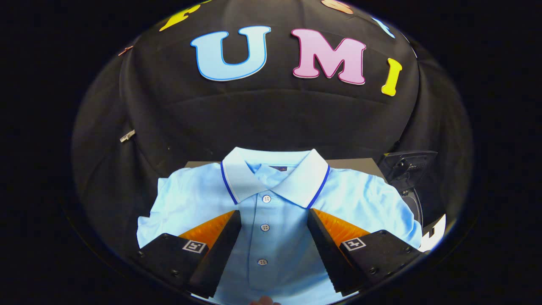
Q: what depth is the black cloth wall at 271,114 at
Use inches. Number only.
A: 24
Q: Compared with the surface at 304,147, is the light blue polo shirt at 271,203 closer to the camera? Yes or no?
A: yes
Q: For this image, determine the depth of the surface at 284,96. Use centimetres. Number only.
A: 56
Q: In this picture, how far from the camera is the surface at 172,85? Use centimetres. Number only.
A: 40
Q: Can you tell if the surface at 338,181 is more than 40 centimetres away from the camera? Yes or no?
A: no
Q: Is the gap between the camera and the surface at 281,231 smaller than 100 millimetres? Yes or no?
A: no
